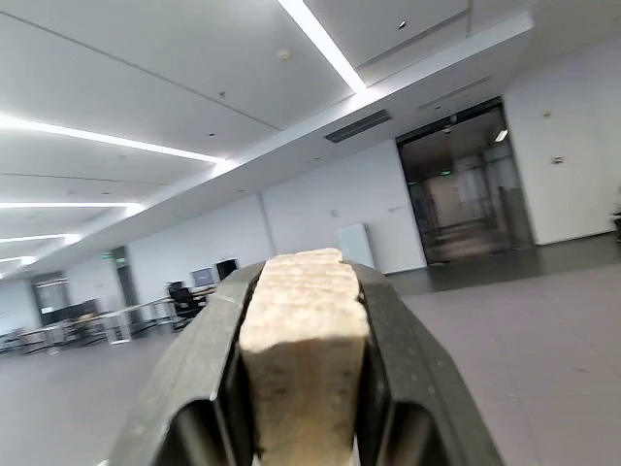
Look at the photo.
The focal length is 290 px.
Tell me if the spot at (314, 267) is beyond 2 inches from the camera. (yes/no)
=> Yes
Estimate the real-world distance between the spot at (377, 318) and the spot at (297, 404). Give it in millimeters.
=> 25 millimeters
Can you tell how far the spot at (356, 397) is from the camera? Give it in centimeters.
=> 6 centimeters
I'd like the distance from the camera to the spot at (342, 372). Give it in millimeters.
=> 60 millimeters
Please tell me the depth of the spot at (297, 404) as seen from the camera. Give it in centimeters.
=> 6 centimeters
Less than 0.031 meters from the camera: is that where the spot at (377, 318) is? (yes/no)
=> No
